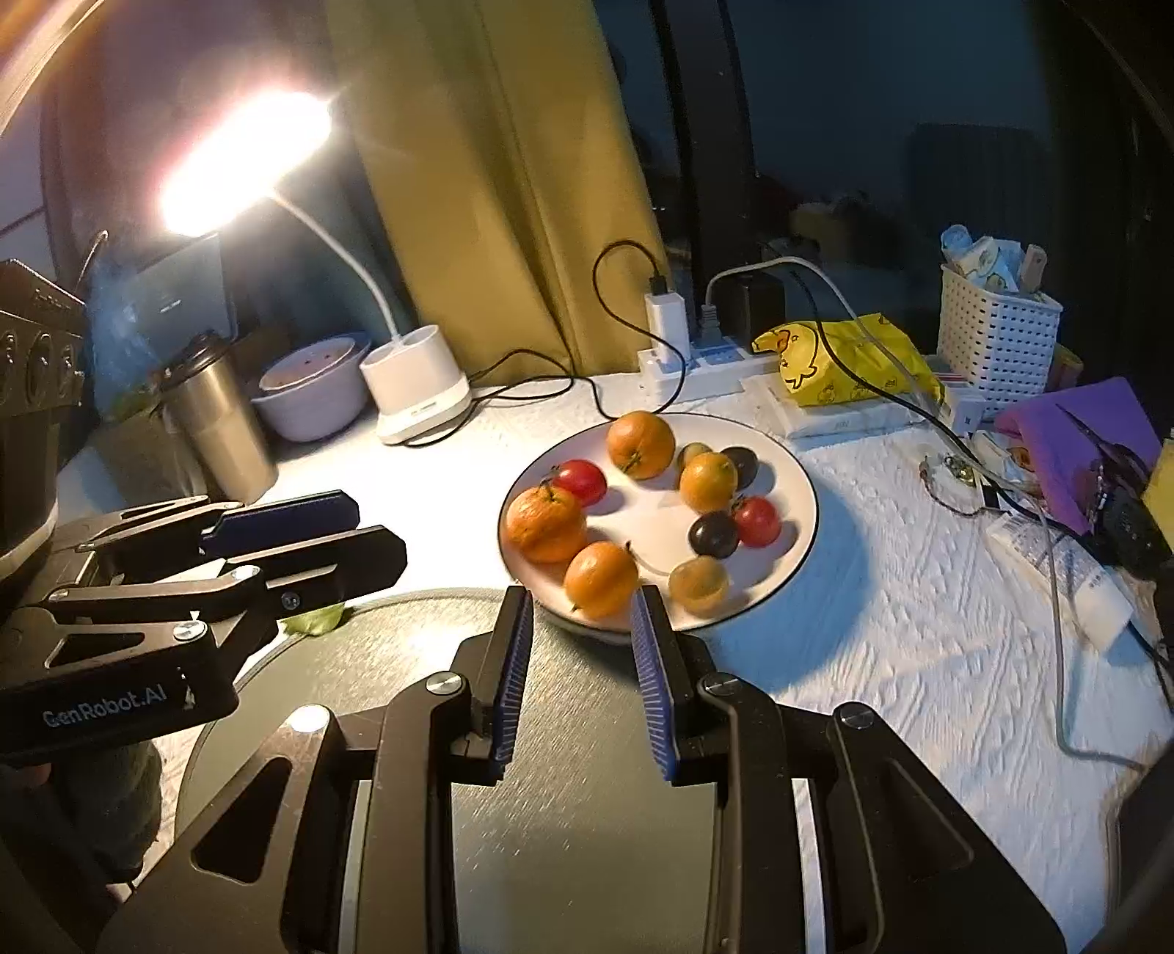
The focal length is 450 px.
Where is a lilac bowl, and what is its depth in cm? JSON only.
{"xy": [312, 397], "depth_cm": 38.9}
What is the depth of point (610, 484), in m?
0.30
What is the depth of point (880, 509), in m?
0.24
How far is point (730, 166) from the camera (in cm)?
34.5
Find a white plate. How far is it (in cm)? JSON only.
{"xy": [797, 485], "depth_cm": 23.7}
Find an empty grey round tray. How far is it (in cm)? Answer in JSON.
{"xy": [573, 734], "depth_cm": 17.2}
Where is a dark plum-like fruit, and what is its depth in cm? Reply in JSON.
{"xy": [714, 534], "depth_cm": 21.6}
